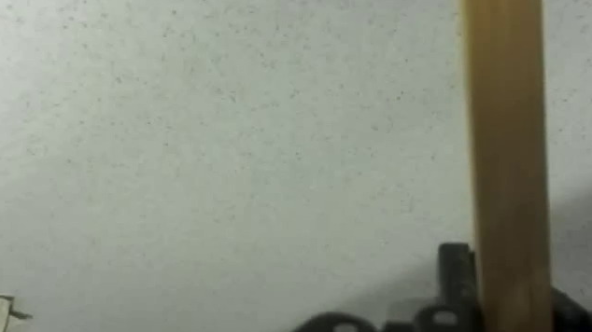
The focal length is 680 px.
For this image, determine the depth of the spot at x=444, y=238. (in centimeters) Approx. 51.0 cm.
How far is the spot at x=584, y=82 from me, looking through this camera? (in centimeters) Approx. 38.4 cm.
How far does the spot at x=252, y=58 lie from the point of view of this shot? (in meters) Approx. 0.360 m.
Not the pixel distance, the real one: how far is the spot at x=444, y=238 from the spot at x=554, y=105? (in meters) Approx. 0.149 m.
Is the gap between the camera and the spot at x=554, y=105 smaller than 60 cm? Yes.
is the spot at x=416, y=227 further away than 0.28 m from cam Yes.
